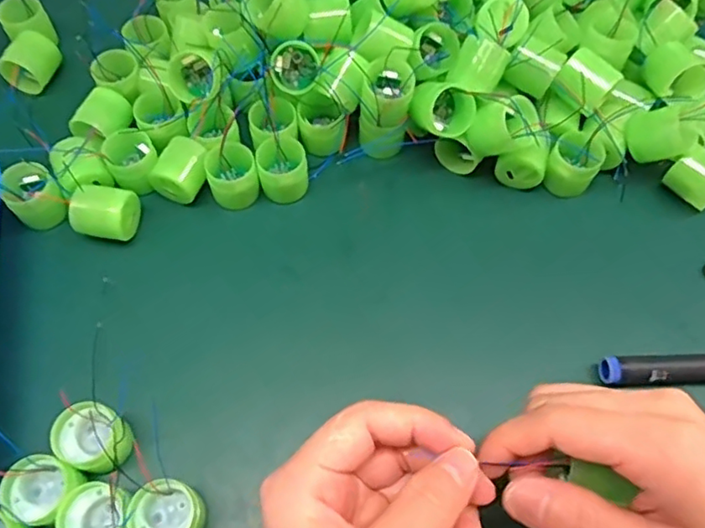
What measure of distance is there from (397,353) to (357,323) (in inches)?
1.10

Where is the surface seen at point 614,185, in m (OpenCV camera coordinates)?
(0.162, -0.048, 0.366)

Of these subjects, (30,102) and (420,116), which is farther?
(30,102)

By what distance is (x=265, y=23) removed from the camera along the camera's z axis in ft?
1.11

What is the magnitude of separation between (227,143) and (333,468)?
0.21m

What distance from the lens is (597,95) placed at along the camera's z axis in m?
0.34

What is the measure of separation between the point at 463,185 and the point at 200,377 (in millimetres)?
195

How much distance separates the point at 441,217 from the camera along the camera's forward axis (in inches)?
14.19

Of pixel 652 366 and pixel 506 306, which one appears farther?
pixel 506 306

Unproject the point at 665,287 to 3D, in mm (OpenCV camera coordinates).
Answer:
(183, 14, 344)

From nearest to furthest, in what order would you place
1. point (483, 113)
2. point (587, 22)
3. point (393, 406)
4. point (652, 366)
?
point (393, 406)
point (652, 366)
point (483, 113)
point (587, 22)

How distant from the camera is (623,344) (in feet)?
1.09

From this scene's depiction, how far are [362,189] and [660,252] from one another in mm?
181

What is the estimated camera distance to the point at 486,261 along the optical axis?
1.162ft

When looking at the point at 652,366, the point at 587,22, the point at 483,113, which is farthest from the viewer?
the point at 587,22

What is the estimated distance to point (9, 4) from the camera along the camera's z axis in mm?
391

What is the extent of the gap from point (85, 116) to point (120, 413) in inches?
7.28

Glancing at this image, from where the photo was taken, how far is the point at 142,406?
291 mm

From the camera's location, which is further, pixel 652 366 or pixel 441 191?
pixel 441 191

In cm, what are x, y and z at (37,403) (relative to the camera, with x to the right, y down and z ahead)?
(-15.4, 6.8, 27.8)

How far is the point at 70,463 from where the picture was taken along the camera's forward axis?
26.3 centimetres

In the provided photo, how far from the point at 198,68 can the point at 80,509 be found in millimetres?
252

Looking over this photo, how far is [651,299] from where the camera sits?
0.34 meters
